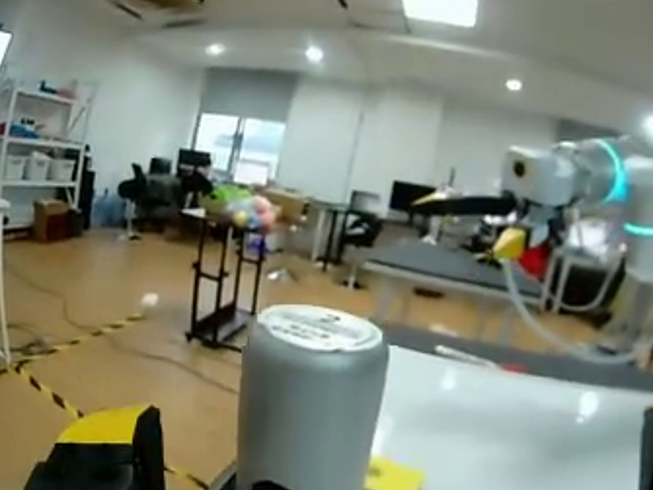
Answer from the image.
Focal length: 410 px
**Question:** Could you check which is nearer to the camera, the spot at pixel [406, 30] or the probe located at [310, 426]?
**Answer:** probe located at [310, 426]

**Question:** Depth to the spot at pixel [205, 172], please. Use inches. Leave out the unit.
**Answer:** 205.6

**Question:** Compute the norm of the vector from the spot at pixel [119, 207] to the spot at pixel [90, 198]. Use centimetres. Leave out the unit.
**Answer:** 55.3

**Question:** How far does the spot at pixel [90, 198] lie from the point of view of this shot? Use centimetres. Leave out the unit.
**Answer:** 437.9

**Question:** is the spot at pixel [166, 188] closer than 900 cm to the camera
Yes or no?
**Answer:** Yes.

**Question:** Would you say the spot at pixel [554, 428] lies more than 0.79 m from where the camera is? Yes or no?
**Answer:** No.

